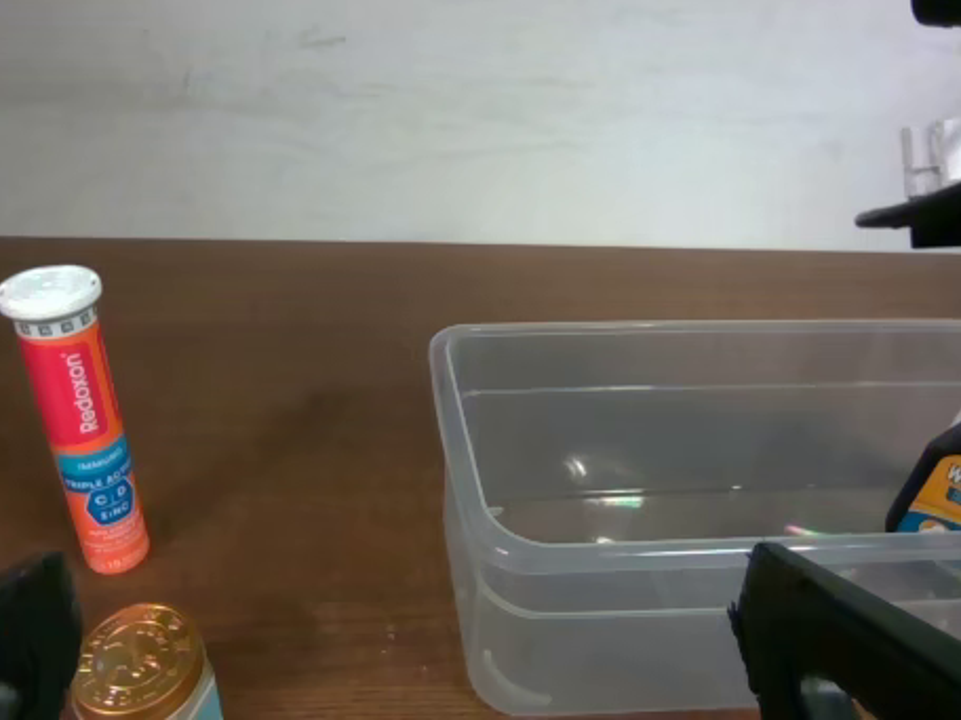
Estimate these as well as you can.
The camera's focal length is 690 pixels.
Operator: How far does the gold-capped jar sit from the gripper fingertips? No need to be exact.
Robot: about 15 centimeters
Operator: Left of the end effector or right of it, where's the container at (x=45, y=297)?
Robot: left
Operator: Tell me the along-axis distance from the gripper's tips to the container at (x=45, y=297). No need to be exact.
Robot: about 15 centimeters
